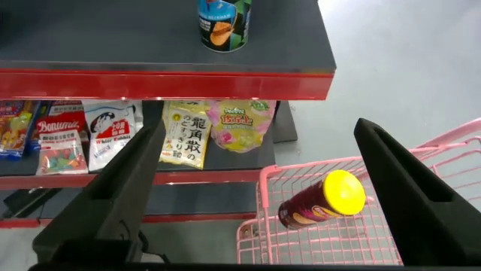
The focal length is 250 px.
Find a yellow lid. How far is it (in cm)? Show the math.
Location: (344, 194)
Opposite edges: (333, 171), (354, 214)
Apparent size = sqrt((354 - 333)^2 + (214 - 171)^2) = 48 px
Real size ≈ 6.9 cm
Distance = focal length * real size / apparent size = 250 * 6.9 / 48 = 35.9 cm
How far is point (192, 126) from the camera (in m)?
0.710
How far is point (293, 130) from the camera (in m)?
1.304
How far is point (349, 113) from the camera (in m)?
1.463
